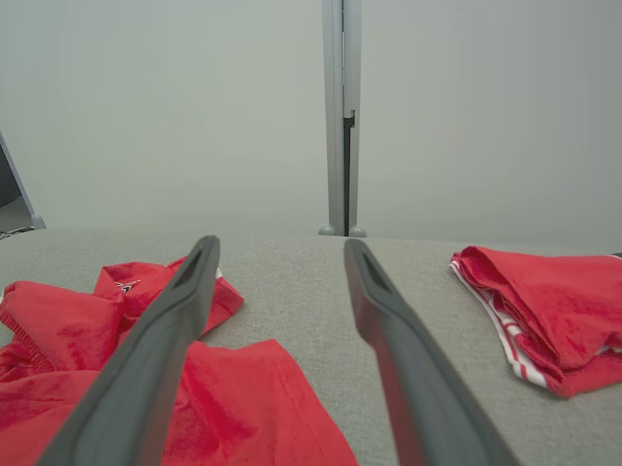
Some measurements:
**Question:** Which one is closer up, pixel (236, 145) or pixel (273, 312)?
**Answer:** Pixel (273, 312) is closer to the camera.

**Question:** What distance separates pixel (177, 144) from the camera in cm? Roughly is fine.
**Answer:** 74 cm from the camera.

**Question:** Length of the straight line joining pixel (471, 148) and pixel (177, 144) in cm? Roughly is fine.
**Answer:** Straight line: 64 cm.

**Question:** whats closer to the camera pixel (555, 312) or pixel (471, 148)
**Answer:** Pixel (555, 312) sits closer.

**Question:** How far from the camera would you say pixel (193, 388) is in cm? Roughly is fine.
**Answer:** Somewhere near 19 cm.

**Question:** How far are pixel (193, 388) and pixel (555, 312) from each other in cm? Roughly is fine.
**Answer:** Close to 27 cm.

